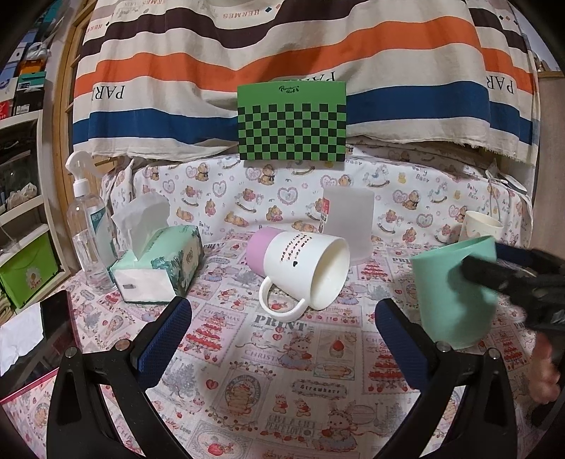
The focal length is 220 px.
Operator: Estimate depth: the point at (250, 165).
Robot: 0.368 m.
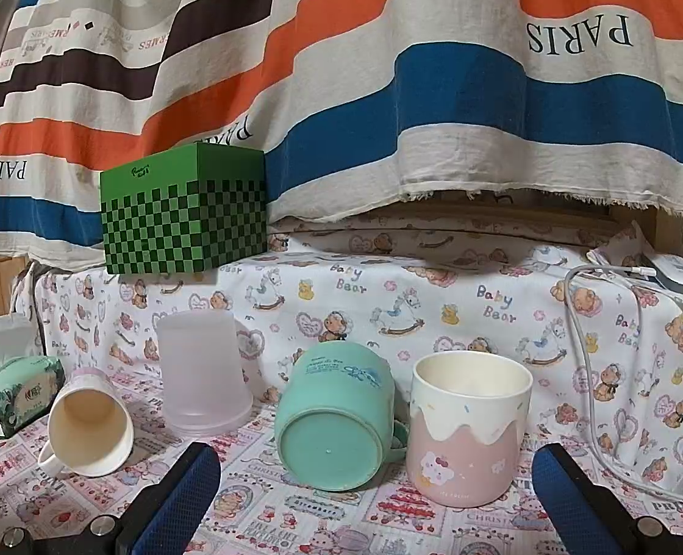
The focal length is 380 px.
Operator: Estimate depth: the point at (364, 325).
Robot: 0.340 m.
